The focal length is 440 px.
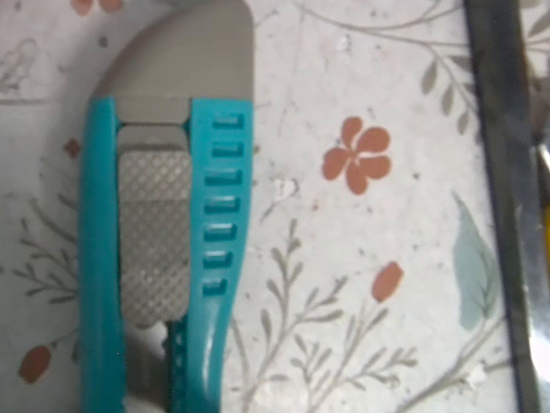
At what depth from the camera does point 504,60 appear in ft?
0.39

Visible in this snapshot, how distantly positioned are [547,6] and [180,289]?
0.364ft

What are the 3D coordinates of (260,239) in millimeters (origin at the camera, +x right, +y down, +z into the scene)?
(-4, 7, 104)

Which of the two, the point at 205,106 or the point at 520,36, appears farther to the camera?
the point at 520,36

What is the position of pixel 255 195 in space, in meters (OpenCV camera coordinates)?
(-0.005, -0.002, 0.102)

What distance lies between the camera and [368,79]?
4.37 inches

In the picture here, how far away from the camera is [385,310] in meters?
0.12

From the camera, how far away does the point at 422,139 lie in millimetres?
118

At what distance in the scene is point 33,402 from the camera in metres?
0.09

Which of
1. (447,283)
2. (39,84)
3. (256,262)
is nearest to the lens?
(39,84)

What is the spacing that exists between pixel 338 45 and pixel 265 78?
1.9 centimetres

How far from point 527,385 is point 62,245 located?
11.9 cm

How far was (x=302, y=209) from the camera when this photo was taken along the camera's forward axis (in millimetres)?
107

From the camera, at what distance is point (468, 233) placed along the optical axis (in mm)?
126

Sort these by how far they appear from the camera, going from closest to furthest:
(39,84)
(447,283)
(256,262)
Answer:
(39,84) → (256,262) → (447,283)

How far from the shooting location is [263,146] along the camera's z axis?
4.02 inches

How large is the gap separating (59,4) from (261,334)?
0.08 meters

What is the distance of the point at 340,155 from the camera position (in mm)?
110

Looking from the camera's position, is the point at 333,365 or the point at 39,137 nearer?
the point at 39,137

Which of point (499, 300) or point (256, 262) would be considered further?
point (499, 300)

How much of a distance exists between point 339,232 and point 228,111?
0.140ft

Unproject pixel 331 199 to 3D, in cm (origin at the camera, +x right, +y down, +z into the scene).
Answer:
(1.2, -0.2, 11.0)

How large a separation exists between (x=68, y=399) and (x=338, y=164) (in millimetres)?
78
